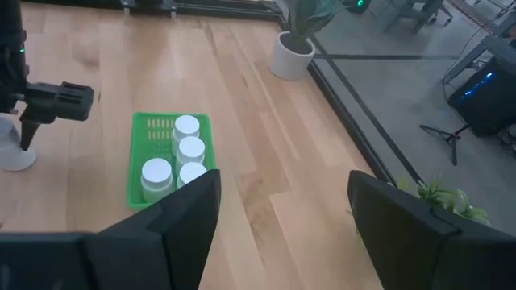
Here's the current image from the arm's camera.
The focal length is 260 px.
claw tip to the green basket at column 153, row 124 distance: 36.1 centimeters
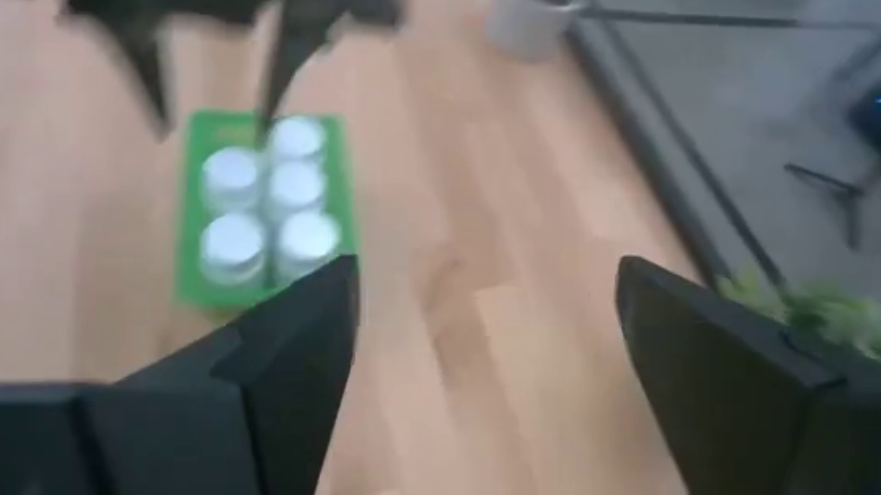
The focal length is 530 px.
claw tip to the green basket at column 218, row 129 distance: 34.6 centimeters
